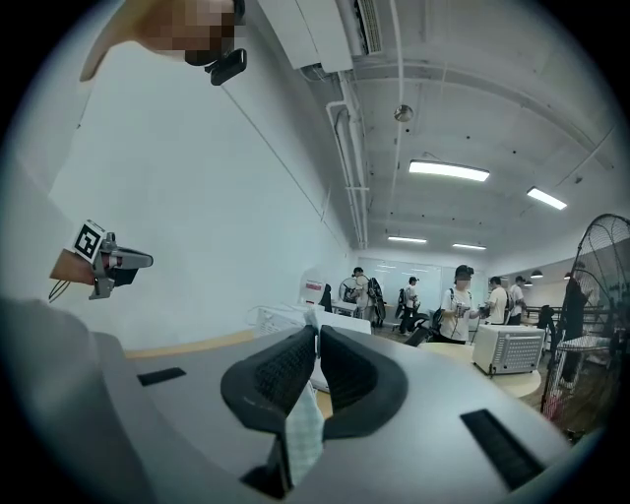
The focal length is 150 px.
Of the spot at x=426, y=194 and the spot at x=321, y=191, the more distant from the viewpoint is the spot at x=426, y=194.
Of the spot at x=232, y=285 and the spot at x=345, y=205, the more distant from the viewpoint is the spot at x=345, y=205.
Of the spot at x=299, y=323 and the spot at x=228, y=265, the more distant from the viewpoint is the spot at x=228, y=265.
